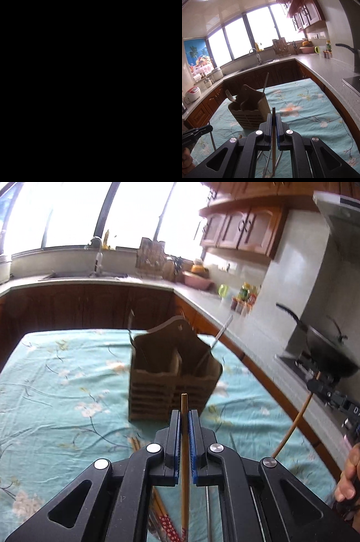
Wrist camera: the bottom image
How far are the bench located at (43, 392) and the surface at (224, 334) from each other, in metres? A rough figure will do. About 0.74 metres apart.
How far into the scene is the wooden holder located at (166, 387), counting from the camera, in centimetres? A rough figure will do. About 29 centimetres.
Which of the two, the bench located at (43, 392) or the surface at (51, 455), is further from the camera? That's the bench located at (43, 392).
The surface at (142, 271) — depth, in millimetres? The depth is 1483 millimetres.
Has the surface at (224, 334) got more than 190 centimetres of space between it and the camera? No
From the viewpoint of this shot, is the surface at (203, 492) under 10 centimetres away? No
